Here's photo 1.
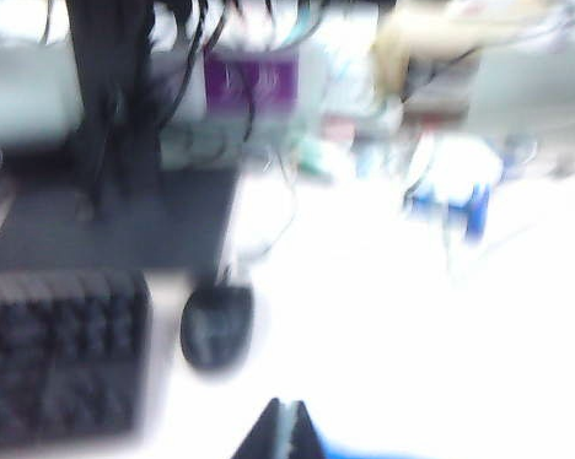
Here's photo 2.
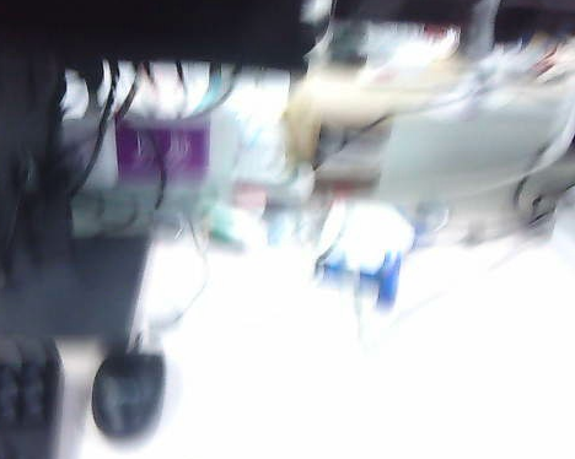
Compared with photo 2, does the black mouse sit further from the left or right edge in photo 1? left
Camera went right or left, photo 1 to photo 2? right
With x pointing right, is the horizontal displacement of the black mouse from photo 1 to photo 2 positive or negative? negative
